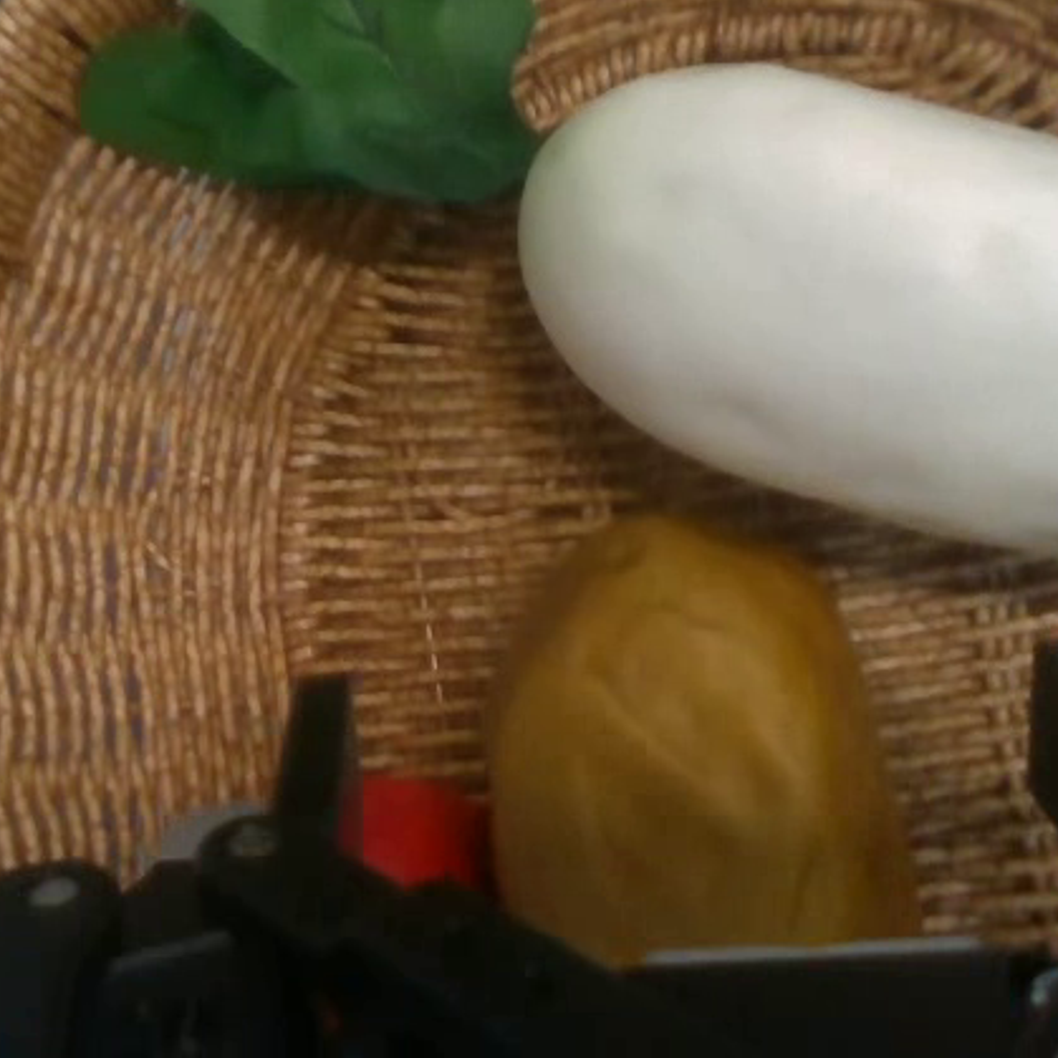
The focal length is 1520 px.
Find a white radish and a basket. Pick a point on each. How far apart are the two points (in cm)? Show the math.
White radish: pixel (859, 329), depth: about 20.2 cm
Basket: pixel (127, 501), depth: about 27.3 cm
Difference across the image: about 11.3 cm
Depth difference = 27.3 - 20.2 = 7.1 cm
Distance = sqrt(difference across the image^2 + depth difference^2) = sqrt(11.3^2 + 7.1^2) = 13.3 cm
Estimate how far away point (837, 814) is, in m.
0.198
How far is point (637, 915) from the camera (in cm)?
20.0
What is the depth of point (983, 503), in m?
0.205
